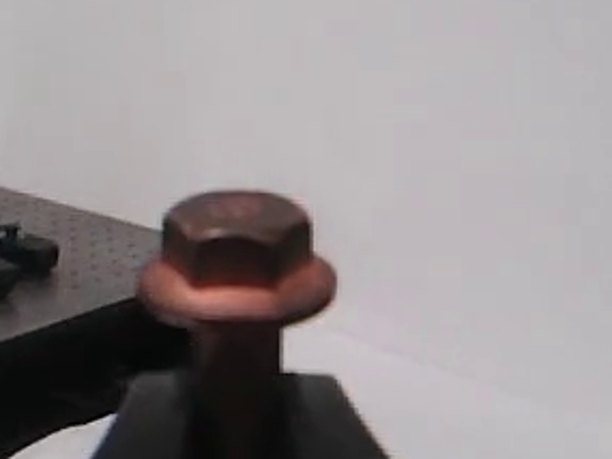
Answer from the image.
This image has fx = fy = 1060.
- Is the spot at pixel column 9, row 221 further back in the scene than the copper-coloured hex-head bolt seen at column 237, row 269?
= yes
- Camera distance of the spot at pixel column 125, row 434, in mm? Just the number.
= 100
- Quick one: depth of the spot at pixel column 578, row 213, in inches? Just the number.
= 29.5
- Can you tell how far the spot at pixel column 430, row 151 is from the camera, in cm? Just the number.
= 79.8
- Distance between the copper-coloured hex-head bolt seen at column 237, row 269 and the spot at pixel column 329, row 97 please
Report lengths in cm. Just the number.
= 74.2
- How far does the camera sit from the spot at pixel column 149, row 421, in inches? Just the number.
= 4.0
